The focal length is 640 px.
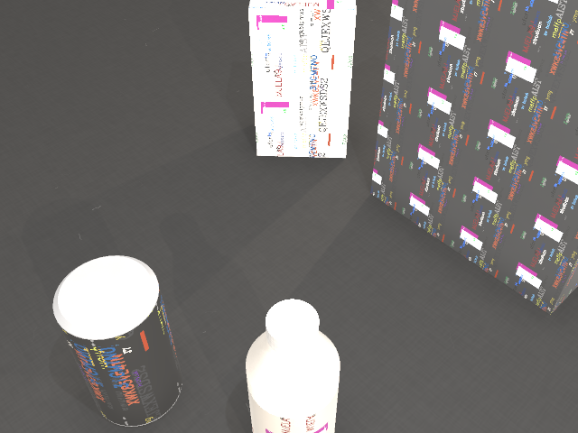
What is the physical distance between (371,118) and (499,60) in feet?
0.93

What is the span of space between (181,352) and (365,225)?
210 millimetres

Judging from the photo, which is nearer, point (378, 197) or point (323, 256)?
point (323, 256)

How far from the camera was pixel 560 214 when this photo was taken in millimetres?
471

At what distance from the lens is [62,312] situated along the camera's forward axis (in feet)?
1.28

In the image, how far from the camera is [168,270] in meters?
0.57

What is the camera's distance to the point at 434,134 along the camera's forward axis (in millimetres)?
527

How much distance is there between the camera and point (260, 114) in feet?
2.09

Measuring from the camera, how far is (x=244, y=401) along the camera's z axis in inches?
18.91

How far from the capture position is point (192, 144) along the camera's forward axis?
2.273ft

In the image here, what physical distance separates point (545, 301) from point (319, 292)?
0.615ft

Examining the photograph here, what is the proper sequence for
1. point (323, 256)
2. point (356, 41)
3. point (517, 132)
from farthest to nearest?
1. point (356, 41)
2. point (323, 256)
3. point (517, 132)

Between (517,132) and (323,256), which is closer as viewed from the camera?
(517,132)

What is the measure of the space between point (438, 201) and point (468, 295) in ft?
0.28

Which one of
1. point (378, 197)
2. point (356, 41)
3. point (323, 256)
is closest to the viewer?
point (323, 256)

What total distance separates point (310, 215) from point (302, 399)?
0.893 ft

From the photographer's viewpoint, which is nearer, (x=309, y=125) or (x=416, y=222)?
(x=416, y=222)

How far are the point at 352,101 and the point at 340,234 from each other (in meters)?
0.21

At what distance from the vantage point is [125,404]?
0.44m

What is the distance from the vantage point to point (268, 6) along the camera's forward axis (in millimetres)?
559

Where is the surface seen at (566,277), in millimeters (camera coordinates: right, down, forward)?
(217, 48, 497)

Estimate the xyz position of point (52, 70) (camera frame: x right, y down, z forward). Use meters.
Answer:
(-0.295, -0.182, 0.797)

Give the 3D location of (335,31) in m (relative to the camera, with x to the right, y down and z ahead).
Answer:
(0.041, -0.165, 0.568)
